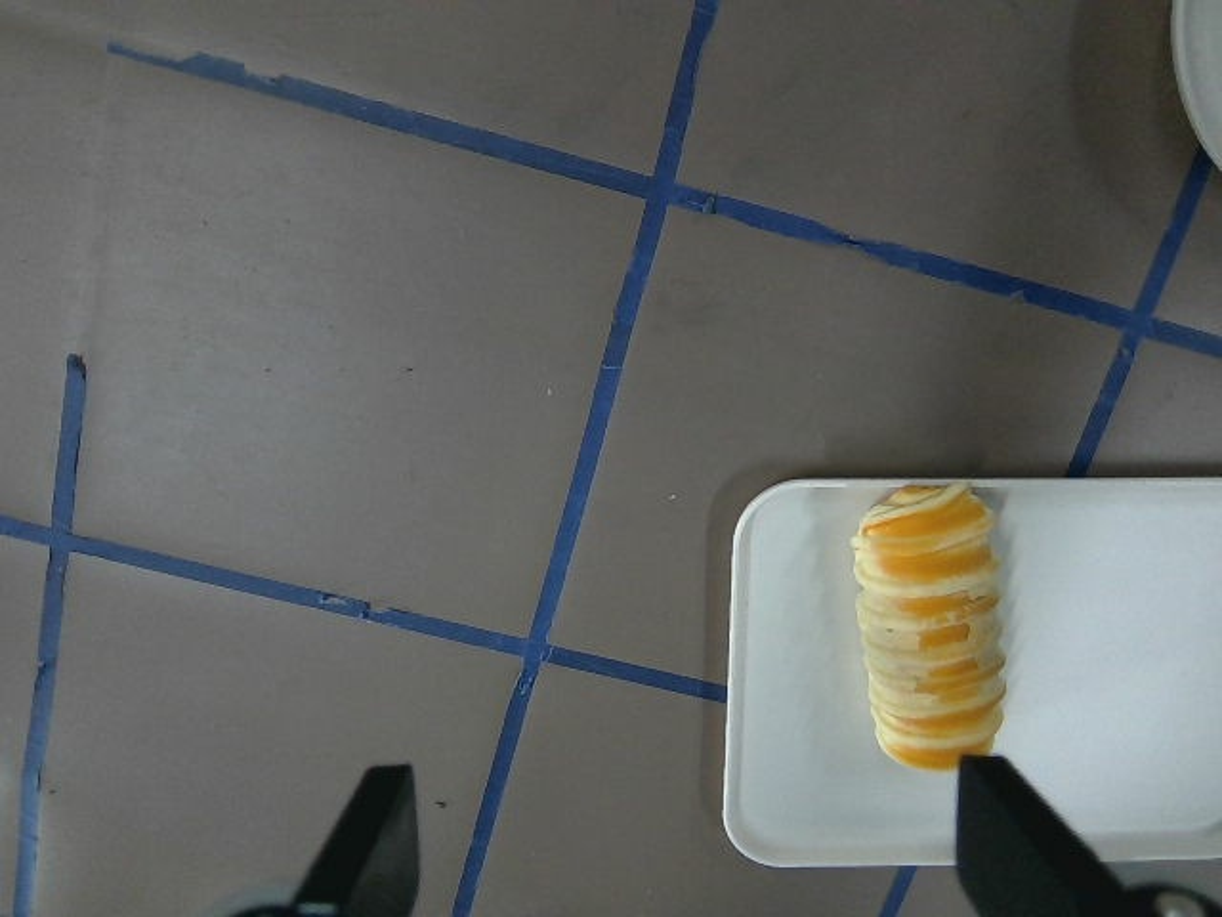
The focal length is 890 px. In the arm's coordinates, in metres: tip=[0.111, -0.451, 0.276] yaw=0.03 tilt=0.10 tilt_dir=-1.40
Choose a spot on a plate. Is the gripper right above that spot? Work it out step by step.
Plate: pixel (1110, 562)
Where the gripper would land: (632, 460)
Offset right in the picture ≈ 0.240 m
Offset up in the picture ≈ -0.060 m
Picture right, in the arm's axes = (cos(yaw), sin(yaw)) = (cos(0.03), sin(0.03)) = (1.000, 0.030)
Picture up, in the arm's axes = (-sin(yaw), cos(yaw)) = (-0.030, 1.000)
Move = offset right × picture right + offset up × picture up = 0.240 × (1.000, 0.030) + (-0.060) × (-0.030, 1.000) = (0.242, -0.053) m
New position = tip + move = (0.111, -0.451) + (0.242, -0.053) = (0.353, -0.504) m
Distance to move = √(0.242² + (-0.053)²) = 0.248 m
Lined up (within 0.02 m)? 0.248 ≥ 0.02, so no
